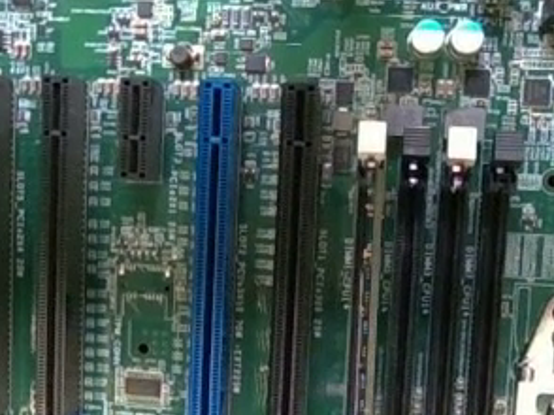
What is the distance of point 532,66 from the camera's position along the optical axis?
0.184 metres

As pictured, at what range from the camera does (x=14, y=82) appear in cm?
20.2

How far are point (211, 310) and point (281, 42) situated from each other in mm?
71

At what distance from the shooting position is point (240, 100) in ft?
0.630

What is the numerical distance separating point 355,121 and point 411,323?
0.174 feet

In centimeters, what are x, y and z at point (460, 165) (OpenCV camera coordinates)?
(4.2, -1.0, 17.0)

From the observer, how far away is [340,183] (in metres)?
0.190

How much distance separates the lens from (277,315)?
18.8 centimetres

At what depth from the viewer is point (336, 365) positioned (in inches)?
7.52

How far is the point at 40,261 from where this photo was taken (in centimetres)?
19.9

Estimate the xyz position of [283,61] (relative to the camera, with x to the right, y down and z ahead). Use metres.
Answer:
(0.002, -0.037, 0.192)

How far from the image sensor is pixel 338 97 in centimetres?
19.0

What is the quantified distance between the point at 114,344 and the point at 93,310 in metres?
0.011

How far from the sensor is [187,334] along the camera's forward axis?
7.76 inches

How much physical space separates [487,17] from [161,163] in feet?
0.295

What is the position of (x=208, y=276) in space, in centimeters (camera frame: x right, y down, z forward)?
(-1.7, 1.8, 18.8)

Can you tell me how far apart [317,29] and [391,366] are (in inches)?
3.46
